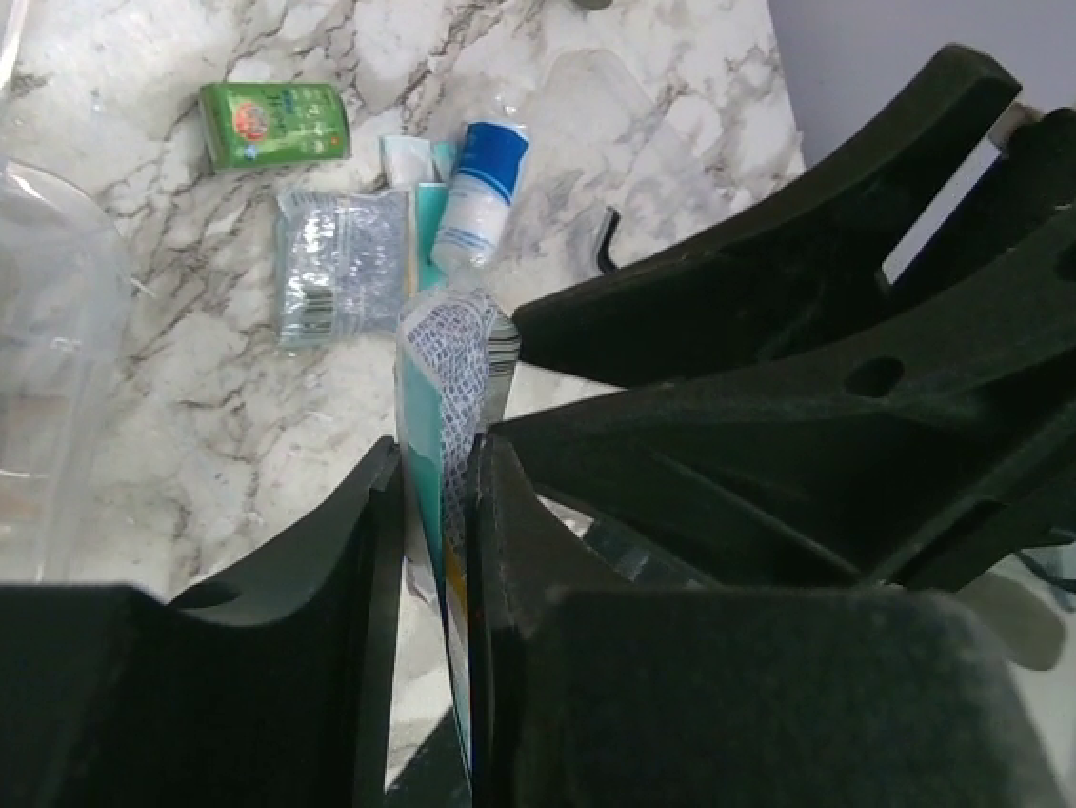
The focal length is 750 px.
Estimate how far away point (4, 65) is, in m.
0.261
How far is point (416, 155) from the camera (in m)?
0.385
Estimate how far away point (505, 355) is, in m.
0.154
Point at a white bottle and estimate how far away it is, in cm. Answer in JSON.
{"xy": [496, 145], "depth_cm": 38.2}
